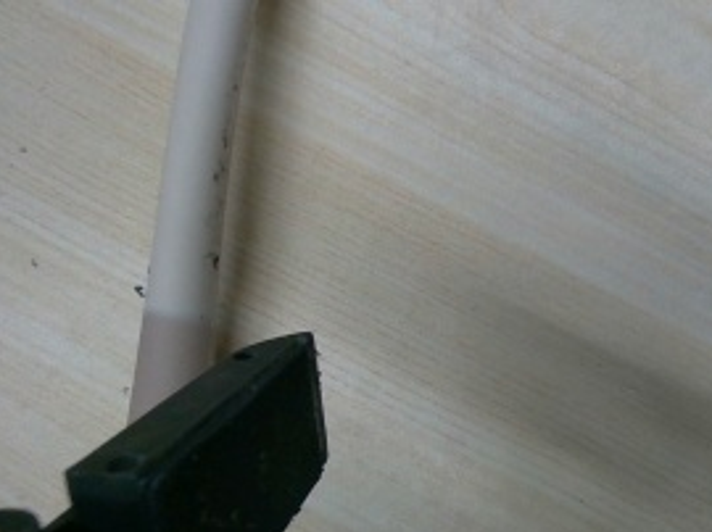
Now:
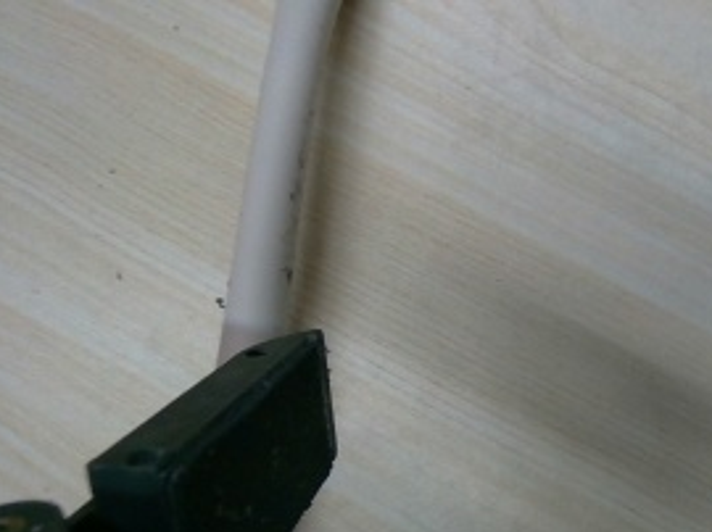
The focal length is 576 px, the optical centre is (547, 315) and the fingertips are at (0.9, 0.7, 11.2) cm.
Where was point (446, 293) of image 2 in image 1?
[387, 279]
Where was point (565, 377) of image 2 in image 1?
[514, 367]
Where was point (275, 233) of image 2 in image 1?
[198, 215]
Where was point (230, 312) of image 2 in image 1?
[151, 300]
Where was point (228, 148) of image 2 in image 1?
[149, 125]
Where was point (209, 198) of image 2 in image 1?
[131, 179]
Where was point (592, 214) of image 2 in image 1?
[537, 195]
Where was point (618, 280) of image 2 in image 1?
[565, 264]
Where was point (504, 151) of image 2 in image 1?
[446, 129]
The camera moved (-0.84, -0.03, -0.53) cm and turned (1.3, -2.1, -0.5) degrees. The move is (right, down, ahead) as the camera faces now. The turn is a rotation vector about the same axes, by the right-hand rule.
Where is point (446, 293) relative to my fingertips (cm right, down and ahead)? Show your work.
In image 1: (387, 279)
Lens distortion: small
Without the rotation = (387, 279) rotated by (-1.3, 2.1, 0.5) degrees = (410, 291)
Parallax in x = 410 − 446 = -36 px
Pixels from centre = 410 − 547 = -137 px
Depth = (focal length × move right − pixels from centre × move ahead) ÷ parallax = (576 × (-0.84) − (-137) × (-0.53)) ÷ (-36) = (-483.84 − 72.61) ÷ (-36) = -556.45 ÷ (-36) = 15.5 cm
Right of the camera = (x − centre x) × depth ÷ focal length = (446 − 547) × 15.5 ÷ 576 = -2.7 cm
Down from the camera = (y − centre y) × depth ÷ focal length = (293 − 315) × 15.5 ÷ 576 = -0.6 cm
From the fingertips = (right, down, depth) − fingertips = (-2.7, -0.6, 15.5) − (0.9, 0.7, 11.2) = (-3.6, -1.3, 4.3) cm
Would the fingertips close on that exact spot? no
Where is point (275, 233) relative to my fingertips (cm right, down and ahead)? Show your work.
In image 1: (198, 215)
Lens distortion: small
Without the rotation = (198, 215) rotated by (-1.3, 2.1, 0.5) degrees = (228, 227)
Parallax in x = 228 − 275 = -47 px
Pixels from centre = 228 − 547 = -319 px
Depth = (focal length × move right − pixels from centre × move ahead) ÷ parallax = (576 × (-0.84) − (-319) × (-0.53)) ÷ (-47) = (-483.84 − 169.07) ÷ (-47) = -652.91 ÷ (-47) = 13.9 cm
Right of the camera = (x − centre x) × depth ÷ focal length = (275 − 547) × 13.9 ÷ 576 = -6.6 cm
Down from the camera = (y − centre y) × depth ÷ focal length = (233 − 315) × 13.9 ÷ 576 = -2.0 cm
From the fingertips = (right, down, depth) − fingertips = (-6.6, -2.0, 13.9) − (0.9, 0.7, 11.2) = (-7.5, -2.7, 2.7) cm
Would the fingertips close on that exact spot? no
